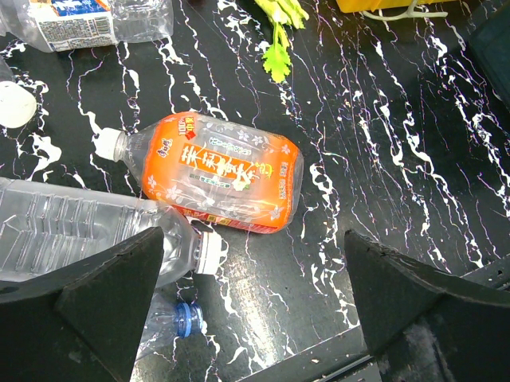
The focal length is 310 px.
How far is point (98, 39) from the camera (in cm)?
34.5
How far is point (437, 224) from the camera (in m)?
0.427
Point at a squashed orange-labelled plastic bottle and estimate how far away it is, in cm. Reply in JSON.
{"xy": [215, 175], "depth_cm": 28.9}
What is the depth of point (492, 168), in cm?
47.9
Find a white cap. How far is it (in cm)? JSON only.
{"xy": [209, 253], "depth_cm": 28.6}
